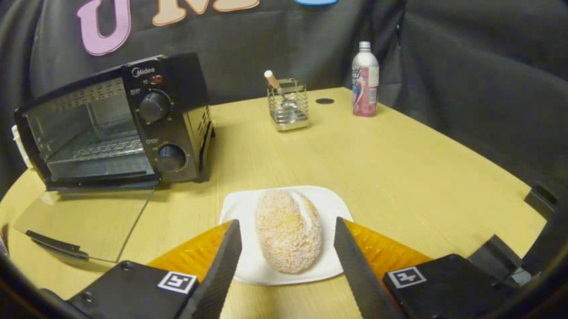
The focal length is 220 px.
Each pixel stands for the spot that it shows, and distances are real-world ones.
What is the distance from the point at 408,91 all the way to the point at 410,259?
2.939 feet

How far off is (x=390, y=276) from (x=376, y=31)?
0.907 metres

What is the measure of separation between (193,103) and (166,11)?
0.540m

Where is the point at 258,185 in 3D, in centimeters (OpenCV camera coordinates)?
(-3.6, 4.3, 31.0)

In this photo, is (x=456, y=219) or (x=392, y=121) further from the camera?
(x=392, y=121)

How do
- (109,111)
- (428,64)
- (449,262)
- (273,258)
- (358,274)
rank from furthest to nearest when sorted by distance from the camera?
(428,64) > (109,111) > (273,258) > (358,274) > (449,262)

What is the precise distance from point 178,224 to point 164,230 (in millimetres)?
22

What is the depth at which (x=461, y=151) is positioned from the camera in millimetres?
313

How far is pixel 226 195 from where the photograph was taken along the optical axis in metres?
0.292

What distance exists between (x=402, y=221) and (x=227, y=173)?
0.852ft

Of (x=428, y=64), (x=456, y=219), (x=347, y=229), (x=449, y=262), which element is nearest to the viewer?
(x=449, y=262)

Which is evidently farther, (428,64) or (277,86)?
(428,64)

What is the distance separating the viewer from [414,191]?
257 mm

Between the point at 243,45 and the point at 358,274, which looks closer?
the point at 358,274

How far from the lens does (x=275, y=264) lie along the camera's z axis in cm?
16.5

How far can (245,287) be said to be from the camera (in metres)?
0.166

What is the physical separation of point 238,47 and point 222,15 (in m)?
0.141

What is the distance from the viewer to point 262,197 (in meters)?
0.214

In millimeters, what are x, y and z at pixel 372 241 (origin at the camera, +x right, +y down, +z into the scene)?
(49, 55, 110)

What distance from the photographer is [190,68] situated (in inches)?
11.87

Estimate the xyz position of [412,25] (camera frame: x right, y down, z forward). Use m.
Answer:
(0.509, -0.587, 0.595)

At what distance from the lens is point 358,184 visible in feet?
0.953

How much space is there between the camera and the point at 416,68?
68.1 centimetres
